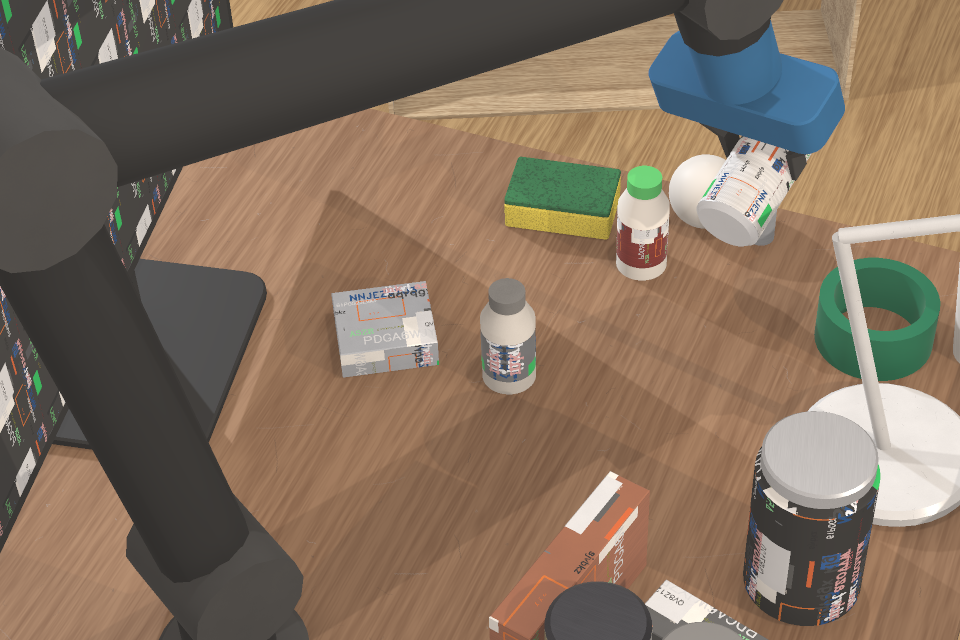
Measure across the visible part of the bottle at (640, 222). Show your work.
Real size ≈ 4.5 cm
Opposite edges: (617, 222), (668, 224)
Size in the image = sqrt((668 - 617)^2 + (224 - 222)^2) = 51 px
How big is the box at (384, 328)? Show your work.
Real size ≈ 8.2 cm
Opposite edges: (337, 335), (433, 322)
Size in the image = sqrt((433 - 337)^2 + (335 - 322)^2) = 97 px
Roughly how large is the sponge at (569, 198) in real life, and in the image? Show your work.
Real size ≈ 10.1 cm
Opposite edges: (507, 190), (617, 205)
Size in the image = sqrt((617 - 507)^2 + (205 - 190)^2) = 111 px
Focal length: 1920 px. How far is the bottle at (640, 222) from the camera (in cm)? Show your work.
Distance = focal length * real size / size in the image = 1920 * 4.5 / 51 = 169.4 cm
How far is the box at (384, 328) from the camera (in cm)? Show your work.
Distance = focal length * real size / size in the image = 1920 * 8.2 / 97 = 162.3 cm
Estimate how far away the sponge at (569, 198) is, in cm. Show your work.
Distance = focal length * real size / size in the image = 1920 * 10.1 / 111 = 174.7 cm
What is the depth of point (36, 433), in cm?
143.0
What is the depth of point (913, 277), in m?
1.63
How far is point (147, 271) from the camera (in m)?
1.72
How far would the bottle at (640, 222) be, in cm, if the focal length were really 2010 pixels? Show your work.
Distance = focal length * real size / size in the image = 2010 * 4.5 / 51 = 177.4 cm
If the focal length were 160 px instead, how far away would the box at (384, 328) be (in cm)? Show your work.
Distance = focal length * real size / size in the image = 160 * 8.2 / 97 = 13.5 cm
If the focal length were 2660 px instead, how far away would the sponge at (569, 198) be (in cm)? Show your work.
Distance = focal length * real size / size in the image = 2660 * 10.1 / 111 = 242.0 cm
